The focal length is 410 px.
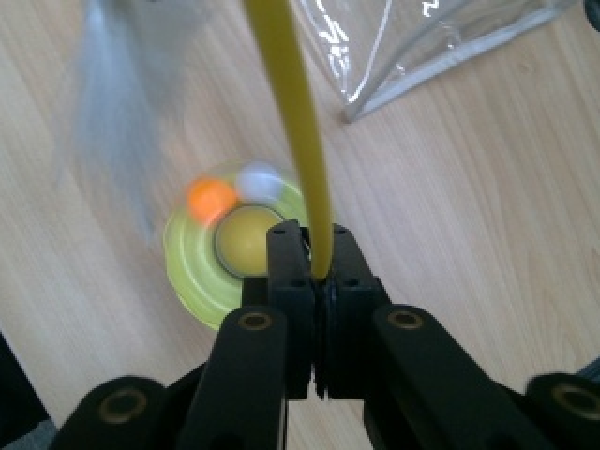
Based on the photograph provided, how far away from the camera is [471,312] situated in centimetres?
31.9

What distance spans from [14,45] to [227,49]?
0.134 metres

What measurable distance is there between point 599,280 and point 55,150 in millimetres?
421

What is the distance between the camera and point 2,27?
0.240 metres

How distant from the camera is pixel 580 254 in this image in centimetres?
34.3

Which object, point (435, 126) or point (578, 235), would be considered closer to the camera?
point (435, 126)

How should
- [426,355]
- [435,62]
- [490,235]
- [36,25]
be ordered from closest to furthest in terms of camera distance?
[426,355] < [36,25] < [435,62] < [490,235]

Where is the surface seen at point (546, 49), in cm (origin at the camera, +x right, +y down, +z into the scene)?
(19.5, -13.9, 33.5)

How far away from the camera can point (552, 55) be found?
336 millimetres

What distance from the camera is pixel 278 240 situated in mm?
114

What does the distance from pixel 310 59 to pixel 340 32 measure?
3.0 centimetres

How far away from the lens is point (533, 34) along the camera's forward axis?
332mm

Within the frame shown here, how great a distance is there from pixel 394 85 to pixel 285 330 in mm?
264

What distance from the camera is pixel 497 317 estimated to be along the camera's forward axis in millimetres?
325

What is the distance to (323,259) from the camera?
89 mm

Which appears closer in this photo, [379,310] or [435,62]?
[379,310]

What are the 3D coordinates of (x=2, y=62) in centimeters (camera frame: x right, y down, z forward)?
(-18.5, -10.1, 24.0)
